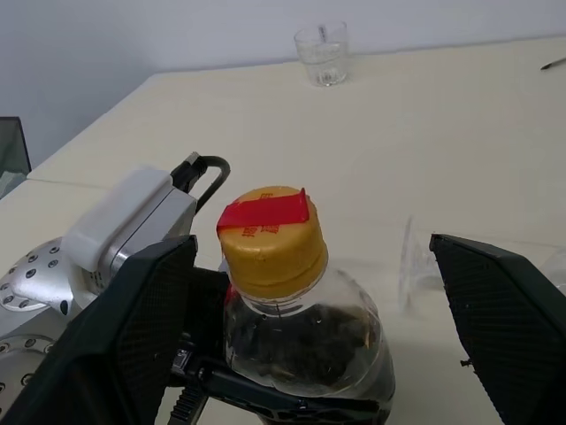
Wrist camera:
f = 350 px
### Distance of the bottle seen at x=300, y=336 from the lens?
10.6 cm

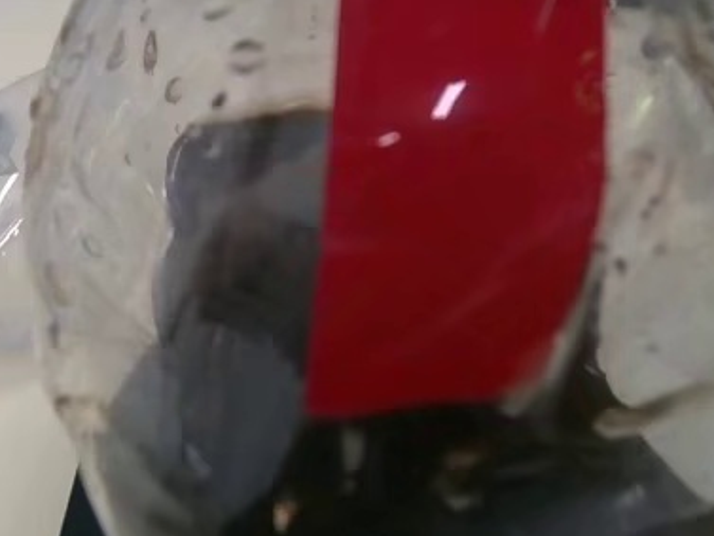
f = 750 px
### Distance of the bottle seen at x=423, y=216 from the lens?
9.4 cm

